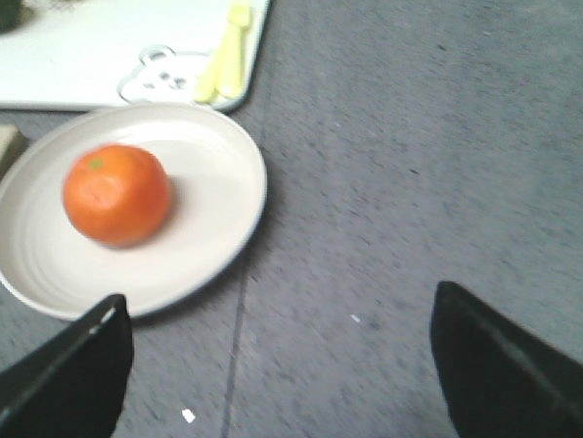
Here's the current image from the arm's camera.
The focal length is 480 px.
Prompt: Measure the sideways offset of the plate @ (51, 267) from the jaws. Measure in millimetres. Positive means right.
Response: -159

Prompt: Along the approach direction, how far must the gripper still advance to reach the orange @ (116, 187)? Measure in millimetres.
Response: 197

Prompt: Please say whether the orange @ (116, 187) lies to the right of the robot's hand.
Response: No

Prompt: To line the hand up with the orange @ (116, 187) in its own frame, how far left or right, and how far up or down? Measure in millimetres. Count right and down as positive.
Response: -107, 36

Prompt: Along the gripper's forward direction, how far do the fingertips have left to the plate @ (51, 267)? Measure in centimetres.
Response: 20

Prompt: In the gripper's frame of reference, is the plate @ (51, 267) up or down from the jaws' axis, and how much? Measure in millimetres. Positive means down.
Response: 95

